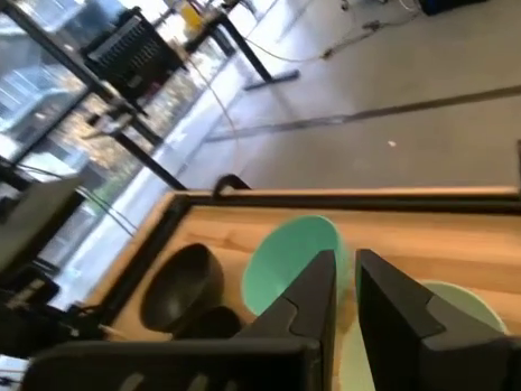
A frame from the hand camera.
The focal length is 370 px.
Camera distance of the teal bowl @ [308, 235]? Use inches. 20.1
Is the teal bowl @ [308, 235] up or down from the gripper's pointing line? down
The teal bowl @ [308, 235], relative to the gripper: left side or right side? left
